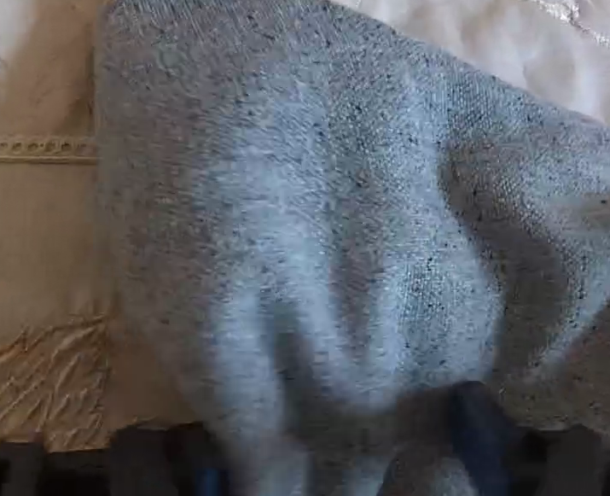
What depth does the camera see the folded grey pants at pixel x=399, y=204 at in cm? Round it.
The depth is 14 cm.
What depth does the camera see pixel x=12, y=475 at in cm? Round it.
The depth is 8 cm.
What depth does the camera see pixel x=174, y=10 at in cm? Round it.
The depth is 14 cm.
What depth does the camera see pixel x=79, y=49 at in cm? Round it.
The depth is 16 cm.
What depth does the camera see pixel x=217, y=207 at in cm? Round it.
The depth is 12 cm.
